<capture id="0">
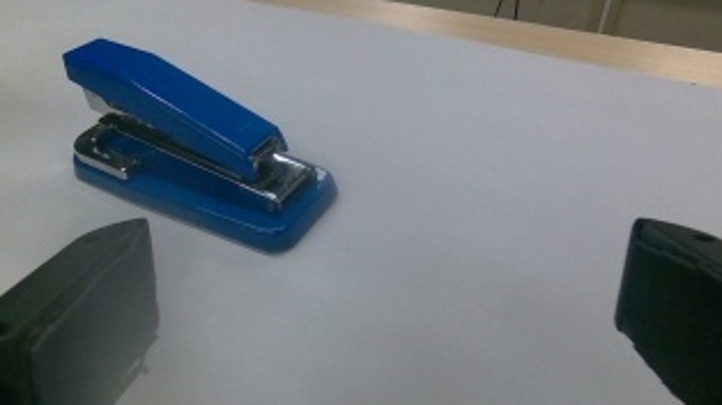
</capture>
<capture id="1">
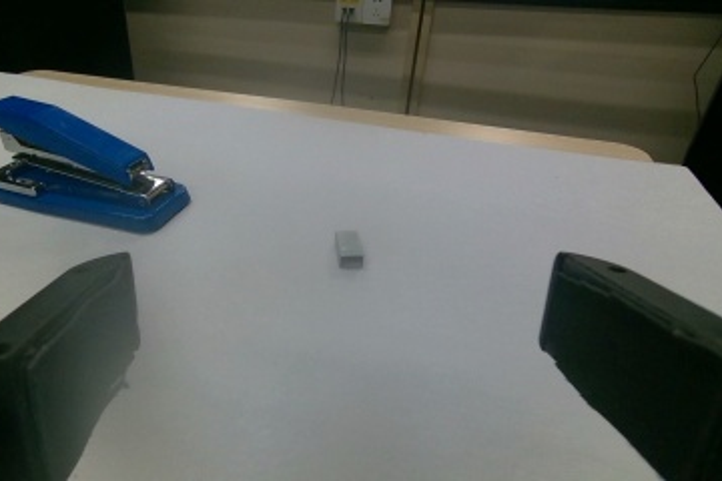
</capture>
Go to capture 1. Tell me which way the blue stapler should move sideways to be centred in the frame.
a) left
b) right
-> b) right
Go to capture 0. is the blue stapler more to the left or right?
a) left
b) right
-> a) left
